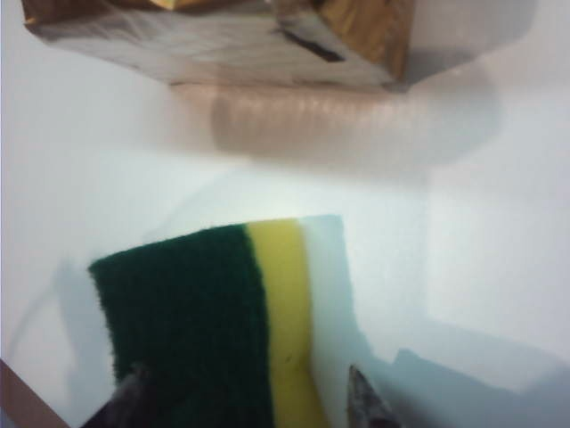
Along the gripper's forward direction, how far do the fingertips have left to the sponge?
2.3 centimetres
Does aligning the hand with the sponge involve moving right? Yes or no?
no
